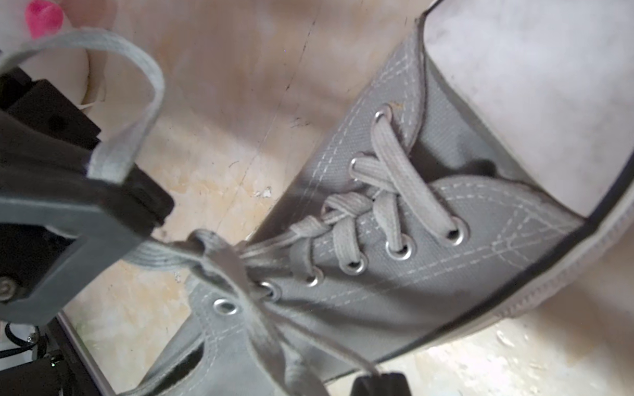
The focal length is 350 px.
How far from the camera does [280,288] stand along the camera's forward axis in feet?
0.400

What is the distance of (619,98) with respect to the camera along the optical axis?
0.071 metres

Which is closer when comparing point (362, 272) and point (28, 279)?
point (362, 272)

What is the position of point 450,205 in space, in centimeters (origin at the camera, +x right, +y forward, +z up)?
(3.8, 9.3, -0.2)

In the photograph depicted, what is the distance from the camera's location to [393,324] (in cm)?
11.3

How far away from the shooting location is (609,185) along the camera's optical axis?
74 mm

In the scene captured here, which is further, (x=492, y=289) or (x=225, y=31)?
(x=225, y=31)

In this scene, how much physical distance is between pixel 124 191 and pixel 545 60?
11.1 cm

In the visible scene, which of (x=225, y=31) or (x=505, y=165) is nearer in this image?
(x=505, y=165)

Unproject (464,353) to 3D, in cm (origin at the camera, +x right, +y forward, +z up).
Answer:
(6.0, 13.3, -5.9)

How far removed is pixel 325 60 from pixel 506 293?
0.436 ft

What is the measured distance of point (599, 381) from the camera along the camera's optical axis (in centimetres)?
10.1

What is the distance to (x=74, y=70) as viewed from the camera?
36.2 centimetres

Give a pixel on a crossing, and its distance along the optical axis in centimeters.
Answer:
[220,253], 11.2 centimeters

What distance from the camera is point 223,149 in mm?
240

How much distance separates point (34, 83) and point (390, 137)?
146mm

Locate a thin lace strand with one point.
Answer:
(332, 351)

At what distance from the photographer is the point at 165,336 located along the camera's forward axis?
300 millimetres

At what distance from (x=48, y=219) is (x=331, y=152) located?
0.255 feet
